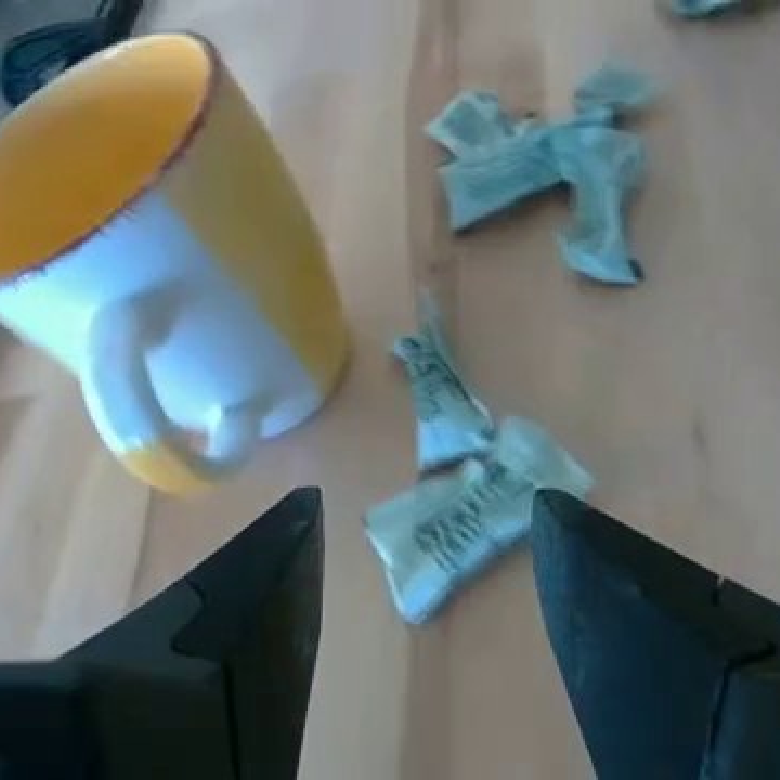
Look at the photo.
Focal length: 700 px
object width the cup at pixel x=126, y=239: 76 millimetres
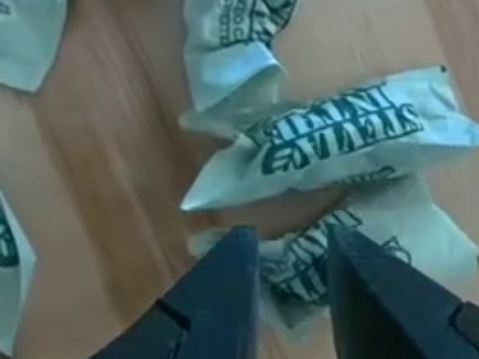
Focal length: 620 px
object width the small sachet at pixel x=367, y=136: 15 millimetres
